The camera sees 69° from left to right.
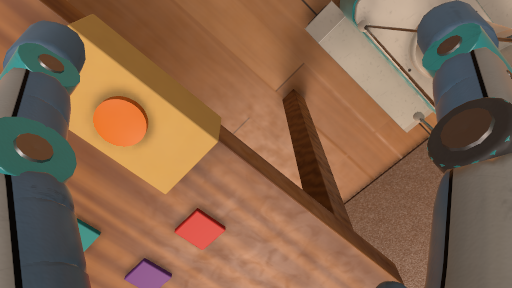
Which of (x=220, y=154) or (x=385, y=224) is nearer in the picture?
(x=220, y=154)

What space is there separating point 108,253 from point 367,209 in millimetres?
1154

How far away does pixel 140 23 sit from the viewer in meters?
1.130

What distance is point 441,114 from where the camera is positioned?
72 millimetres

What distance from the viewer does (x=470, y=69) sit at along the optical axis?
0.072 meters

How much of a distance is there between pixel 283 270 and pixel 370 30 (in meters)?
0.648

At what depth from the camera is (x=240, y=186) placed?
474mm

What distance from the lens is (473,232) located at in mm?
50

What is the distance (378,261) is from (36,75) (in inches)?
22.24

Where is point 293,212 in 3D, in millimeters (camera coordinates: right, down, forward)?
(50, 92, 496)

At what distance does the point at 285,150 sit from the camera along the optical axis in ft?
4.439

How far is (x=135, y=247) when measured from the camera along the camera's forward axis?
52.0 centimetres

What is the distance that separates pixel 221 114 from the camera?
1.280 meters

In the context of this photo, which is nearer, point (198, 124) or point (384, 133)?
point (198, 124)

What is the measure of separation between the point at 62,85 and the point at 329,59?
1.180 meters

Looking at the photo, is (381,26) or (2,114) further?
(381,26)

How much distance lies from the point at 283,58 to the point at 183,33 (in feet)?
1.061

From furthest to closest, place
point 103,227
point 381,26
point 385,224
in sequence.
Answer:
point 385,224, point 381,26, point 103,227

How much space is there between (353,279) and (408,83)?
65.3 centimetres

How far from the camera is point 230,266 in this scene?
54.1 centimetres

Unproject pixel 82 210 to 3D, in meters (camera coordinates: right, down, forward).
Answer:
(-0.228, 0.087, 0.487)

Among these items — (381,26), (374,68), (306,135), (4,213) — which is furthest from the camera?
(374,68)

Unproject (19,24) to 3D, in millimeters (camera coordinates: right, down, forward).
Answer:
(-239, -121, 375)
